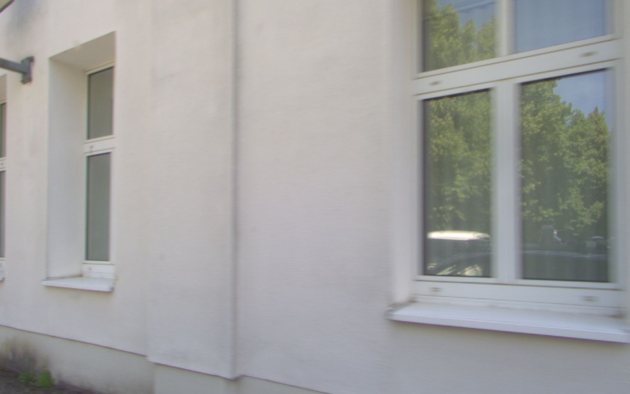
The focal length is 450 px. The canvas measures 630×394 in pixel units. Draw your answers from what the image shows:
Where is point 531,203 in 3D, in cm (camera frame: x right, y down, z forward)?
(126, 4, 266)

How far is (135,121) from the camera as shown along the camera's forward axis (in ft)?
12.9

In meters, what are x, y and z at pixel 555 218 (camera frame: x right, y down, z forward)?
(1.55, 0.14, 2.92)

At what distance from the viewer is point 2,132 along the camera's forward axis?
5.98 m

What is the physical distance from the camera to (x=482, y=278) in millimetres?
3164

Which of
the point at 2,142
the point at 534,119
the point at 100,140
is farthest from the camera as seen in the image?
the point at 2,142

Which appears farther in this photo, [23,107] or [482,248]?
[23,107]

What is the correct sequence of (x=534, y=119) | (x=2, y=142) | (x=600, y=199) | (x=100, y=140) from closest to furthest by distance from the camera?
(x=600, y=199), (x=534, y=119), (x=100, y=140), (x=2, y=142)

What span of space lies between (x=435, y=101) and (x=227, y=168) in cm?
149

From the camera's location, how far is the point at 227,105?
10.6 feet

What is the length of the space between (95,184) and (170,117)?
2.13m

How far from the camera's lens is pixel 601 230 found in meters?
2.89

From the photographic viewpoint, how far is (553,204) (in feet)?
9.14

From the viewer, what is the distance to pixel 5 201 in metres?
4.95

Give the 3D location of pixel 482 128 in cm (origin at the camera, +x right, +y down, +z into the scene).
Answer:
(120, -47, 330)

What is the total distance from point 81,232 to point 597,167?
4.81 metres

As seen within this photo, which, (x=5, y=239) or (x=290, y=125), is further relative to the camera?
(x=5, y=239)

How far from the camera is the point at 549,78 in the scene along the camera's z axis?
106 inches

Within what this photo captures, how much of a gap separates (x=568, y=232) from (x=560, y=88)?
2.97ft

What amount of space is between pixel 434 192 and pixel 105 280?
341cm

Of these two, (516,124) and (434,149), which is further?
(434,149)

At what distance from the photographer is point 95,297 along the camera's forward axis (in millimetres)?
4028

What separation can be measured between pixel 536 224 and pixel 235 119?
6.99 feet
